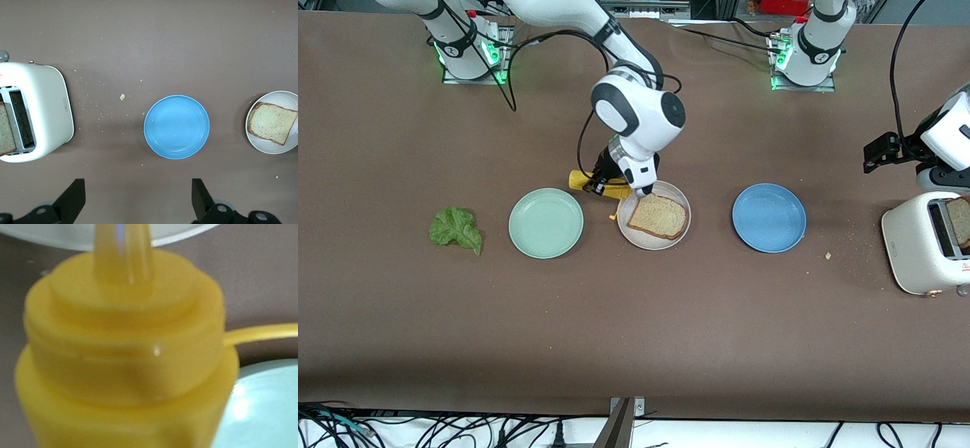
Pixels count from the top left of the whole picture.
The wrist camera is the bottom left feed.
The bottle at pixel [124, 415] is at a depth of 101mm.
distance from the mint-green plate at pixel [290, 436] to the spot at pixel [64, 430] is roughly 242mm
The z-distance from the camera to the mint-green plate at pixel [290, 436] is 294mm.
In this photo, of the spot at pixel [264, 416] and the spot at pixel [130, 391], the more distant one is the spot at pixel [264, 416].
